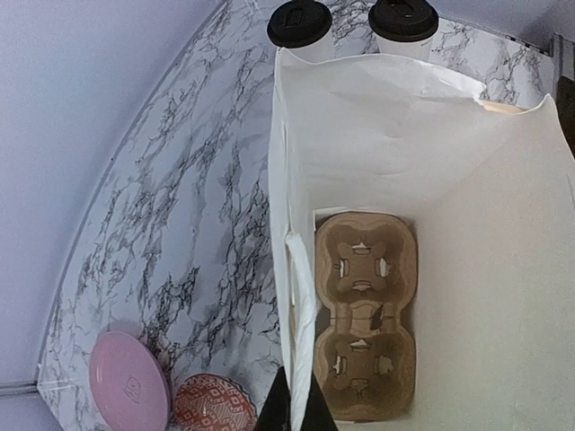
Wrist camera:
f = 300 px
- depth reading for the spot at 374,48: 425 mm.
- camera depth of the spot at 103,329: 460 mm.
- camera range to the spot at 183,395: 335 mm.
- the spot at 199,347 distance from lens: 395 mm.
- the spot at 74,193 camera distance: 523 mm.
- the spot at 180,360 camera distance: 399 mm.
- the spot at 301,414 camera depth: 65 mm.
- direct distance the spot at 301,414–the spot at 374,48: 505 mm.
